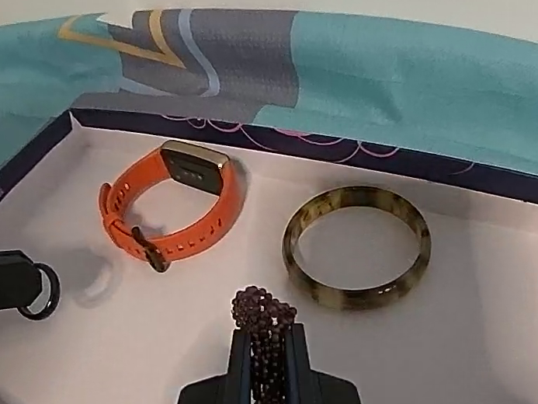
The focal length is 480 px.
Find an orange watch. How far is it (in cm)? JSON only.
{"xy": [206, 170], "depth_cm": 22.6}
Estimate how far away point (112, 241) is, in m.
0.23
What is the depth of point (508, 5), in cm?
21.5
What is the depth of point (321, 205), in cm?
21.4
